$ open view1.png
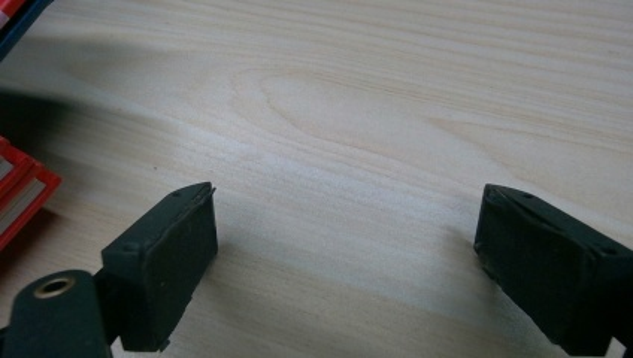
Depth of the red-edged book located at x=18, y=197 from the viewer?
3.4in
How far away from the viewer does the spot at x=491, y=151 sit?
4.4in
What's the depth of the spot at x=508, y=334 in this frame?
3.4in
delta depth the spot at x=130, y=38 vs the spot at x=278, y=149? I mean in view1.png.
1.4in
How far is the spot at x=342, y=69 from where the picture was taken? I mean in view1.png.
5.2in
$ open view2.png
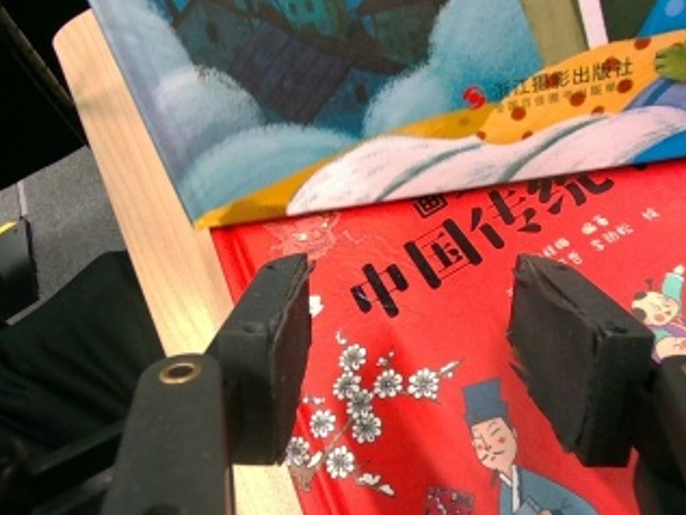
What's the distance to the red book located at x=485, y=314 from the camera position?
5.9in
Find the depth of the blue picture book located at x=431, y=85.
6.3in
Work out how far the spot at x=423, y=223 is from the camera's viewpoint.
6.9in
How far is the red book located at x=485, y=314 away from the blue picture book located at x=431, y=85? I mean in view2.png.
3.2in
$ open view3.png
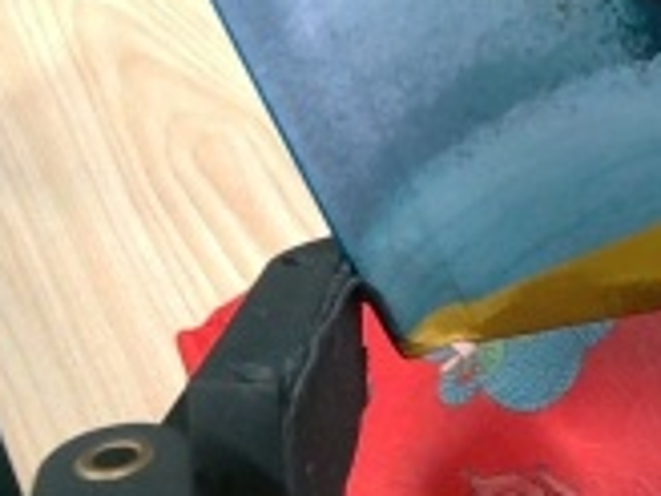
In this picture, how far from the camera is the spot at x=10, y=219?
9.5in
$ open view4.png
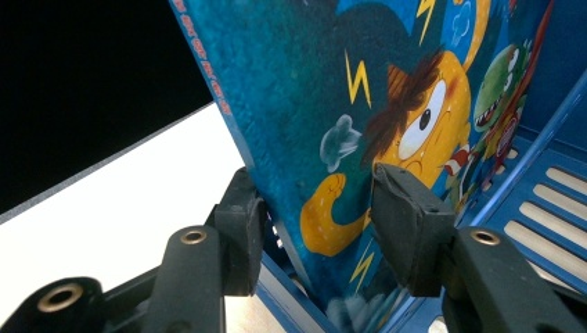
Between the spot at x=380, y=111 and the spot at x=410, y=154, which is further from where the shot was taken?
The spot at x=410, y=154
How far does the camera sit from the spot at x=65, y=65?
30.5in
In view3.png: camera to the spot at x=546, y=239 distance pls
3.5in
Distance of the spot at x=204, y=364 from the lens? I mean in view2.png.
2.7in
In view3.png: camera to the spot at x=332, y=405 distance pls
3.3in
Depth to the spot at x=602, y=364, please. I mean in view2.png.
2.8in
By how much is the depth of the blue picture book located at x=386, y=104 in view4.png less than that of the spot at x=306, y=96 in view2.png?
2.9in
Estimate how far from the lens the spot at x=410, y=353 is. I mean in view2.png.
6.0in
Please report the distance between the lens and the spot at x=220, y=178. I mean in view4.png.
11.1in
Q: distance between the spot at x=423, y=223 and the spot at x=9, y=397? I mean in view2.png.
8.6in
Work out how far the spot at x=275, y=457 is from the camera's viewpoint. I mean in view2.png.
3.0in
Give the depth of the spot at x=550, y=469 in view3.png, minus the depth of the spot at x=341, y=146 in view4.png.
1.1in
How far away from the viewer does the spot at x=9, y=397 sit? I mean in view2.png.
9.4in
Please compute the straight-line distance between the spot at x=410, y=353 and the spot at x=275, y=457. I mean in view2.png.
3.3in
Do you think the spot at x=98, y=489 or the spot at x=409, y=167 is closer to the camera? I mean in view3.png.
The spot at x=98, y=489
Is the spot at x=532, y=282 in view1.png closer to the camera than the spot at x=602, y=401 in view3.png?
Yes
